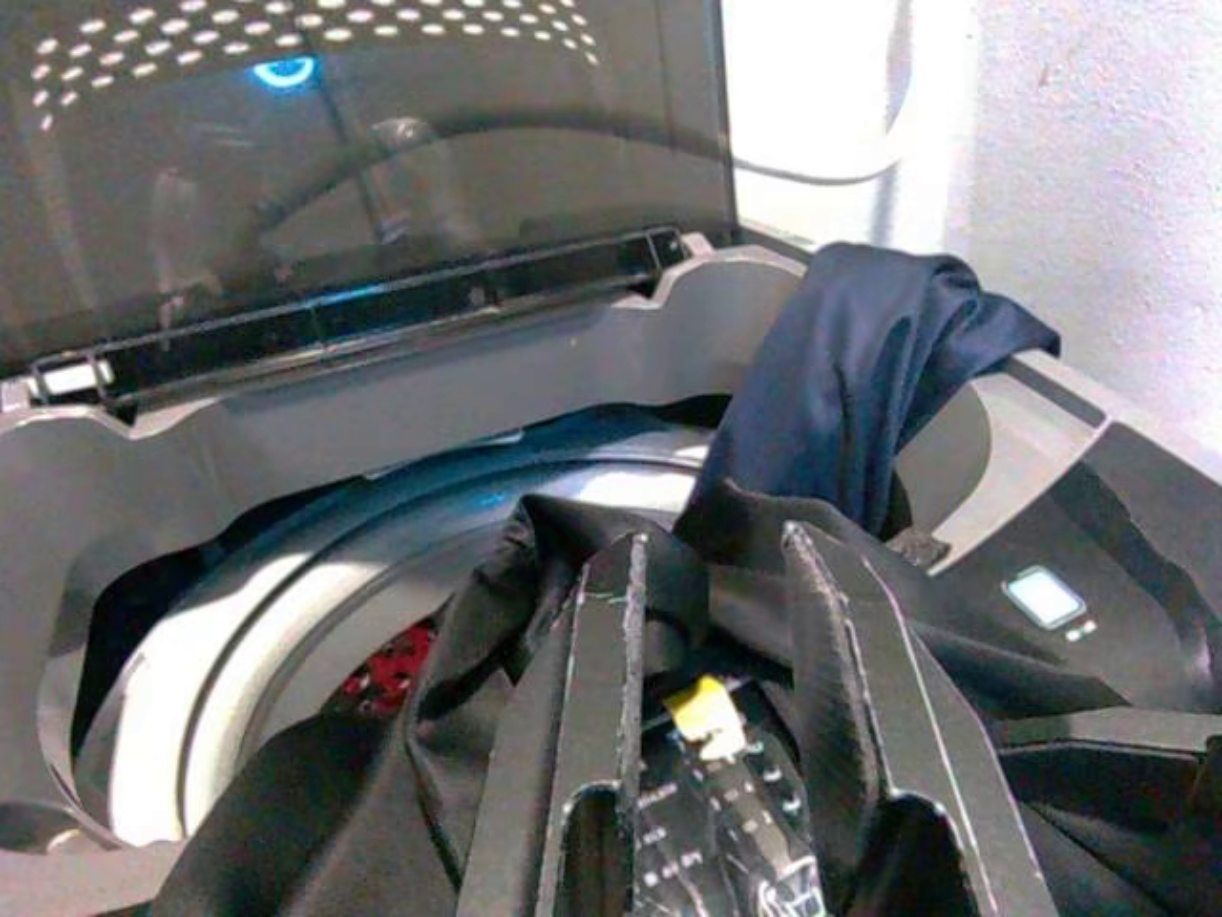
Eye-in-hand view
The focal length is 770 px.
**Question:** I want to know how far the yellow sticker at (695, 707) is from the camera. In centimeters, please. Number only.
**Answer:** 20.6

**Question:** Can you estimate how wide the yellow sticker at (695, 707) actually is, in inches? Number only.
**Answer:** 0.6

